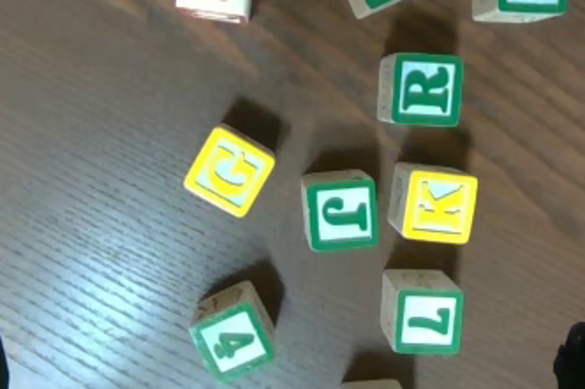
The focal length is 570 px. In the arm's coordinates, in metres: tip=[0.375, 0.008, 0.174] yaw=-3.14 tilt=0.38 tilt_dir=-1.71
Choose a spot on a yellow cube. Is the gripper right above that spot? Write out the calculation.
Yellow cube: pixel (231, 166)
Going straight down, the gripper lands at: (254, 205)
Offset right in the picture ≈ -0.010 m
Offset up in the picture ≈ 0.017 m
Picture right, in the arm's axes = (cos(yaw), sin(yaw)) = (cos(-3.14), sin(-3.14)) = (-1.000, -0.002)
Picture up, in the arm's axes = (-sin(yaw), cos(yaw)) = (0.002, -1.000)
Move = offset right × picture right + offset up × picture up = -0.010 × (-1.000, -0.002) + 0.017 × (0.002, -1.000) = (0.010, -0.017) m
Target = tip + move = (0.375, 0.008) + (0.010, -0.017) = (0.385, -0.009) m
Distance to move = √(0.010² + (-0.017)²) = 0.01972 m
Lined up (within 0.02 m)? 0.01972 < 0.02, so yes
